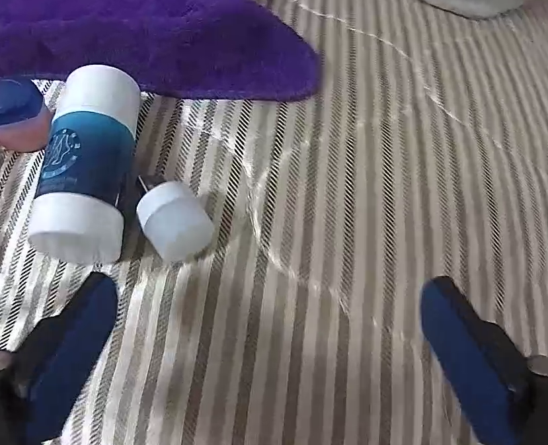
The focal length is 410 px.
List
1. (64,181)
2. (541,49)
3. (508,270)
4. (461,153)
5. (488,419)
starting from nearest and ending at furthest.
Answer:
(488,419) → (64,181) → (508,270) → (461,153) → (541,49)

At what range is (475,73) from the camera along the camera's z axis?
0.189 m

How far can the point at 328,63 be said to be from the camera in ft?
0.618

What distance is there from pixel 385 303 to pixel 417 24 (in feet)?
0.531

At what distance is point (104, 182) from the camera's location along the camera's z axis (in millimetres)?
130

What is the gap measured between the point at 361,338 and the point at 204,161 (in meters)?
0.093

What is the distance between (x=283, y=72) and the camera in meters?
0.169

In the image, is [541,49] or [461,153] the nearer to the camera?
[461,153]

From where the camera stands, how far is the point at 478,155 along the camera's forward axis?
0.549ft

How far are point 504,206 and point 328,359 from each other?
99 millimetres

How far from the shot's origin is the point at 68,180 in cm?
12.3

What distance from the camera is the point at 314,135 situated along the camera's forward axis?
0.170 meters

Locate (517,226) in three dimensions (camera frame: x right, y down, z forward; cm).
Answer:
(10.5, 0.5, 15.3)

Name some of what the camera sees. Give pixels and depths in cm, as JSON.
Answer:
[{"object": "small white jar", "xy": [174, 220], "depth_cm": 13.4}, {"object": "blue-and-white bottle", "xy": [85, 157], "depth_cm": 12.8}, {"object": "striped bedspread", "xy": [392, 180], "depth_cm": 16.1}]

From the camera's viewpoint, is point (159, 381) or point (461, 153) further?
point (461, 153)

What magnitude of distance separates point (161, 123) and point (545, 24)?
264mm

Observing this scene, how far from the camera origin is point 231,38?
15.5 centimetres

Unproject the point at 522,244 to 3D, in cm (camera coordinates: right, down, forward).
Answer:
(10.5, 1.3, 15.0)
